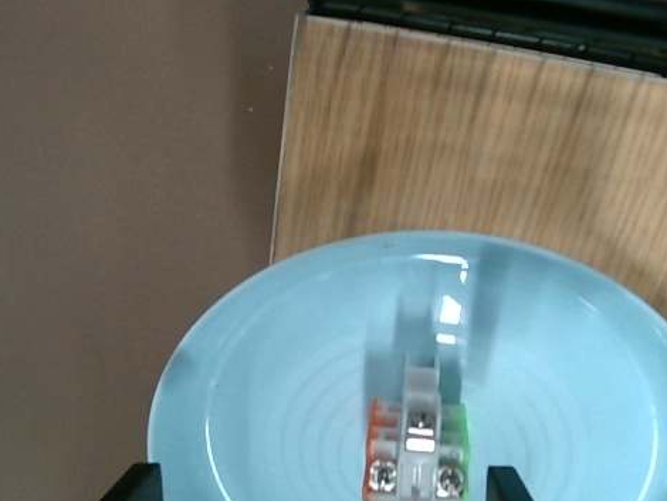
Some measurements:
Question: Camera-to-surface at 182,393 range? Measure in millimetres.
Answer: 178

Question: Camera-to-surface at 12,371 range? Measure in millimetres.
Answer: 411

Question: Camera-to-surface at 372,307 range? Measure in millimetres.
Answer: 168

Question: Camera-to-surface at 171,500 range? Measure in millimetres.
Answer: 190

Question: Camera-to-surface at 657,354 range? Measure in millimetres.
Answer: 151

Question: Camera-to-surface at 33,473 range? Measure in millimetres.
Answer: 448

Question: distance camera the surface at 43,345
Measure in millimetres.
Answer: 398

